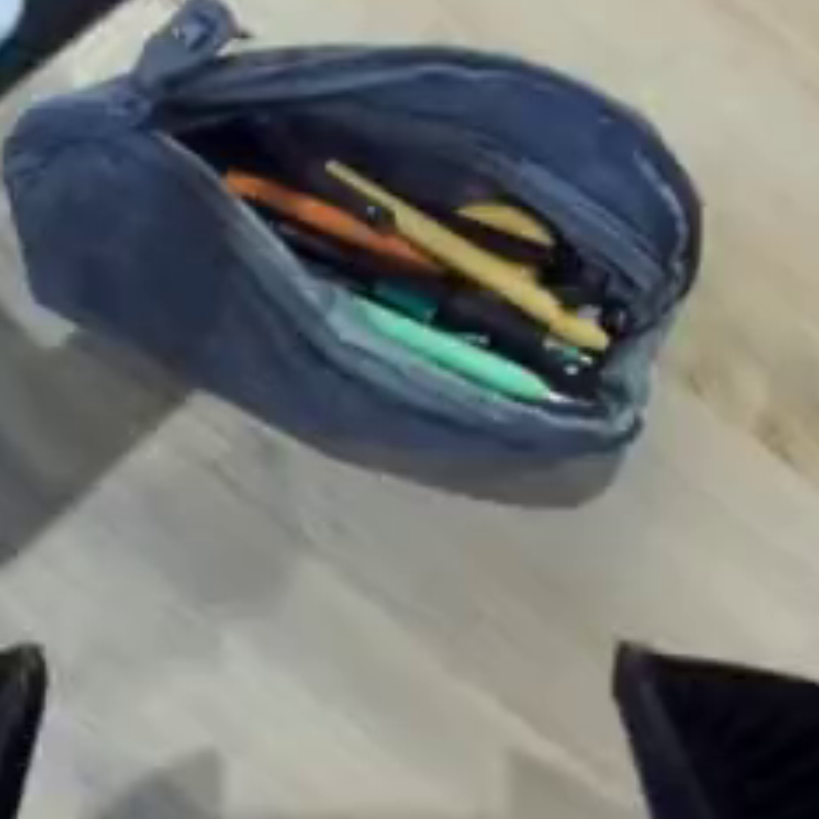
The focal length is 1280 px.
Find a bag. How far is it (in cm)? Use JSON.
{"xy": [162, 264], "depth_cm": 41.4}
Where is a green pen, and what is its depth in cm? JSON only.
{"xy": [456, 355], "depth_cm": 42.0}
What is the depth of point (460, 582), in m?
0.460
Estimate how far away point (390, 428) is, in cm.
44.2
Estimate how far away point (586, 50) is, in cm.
49.2
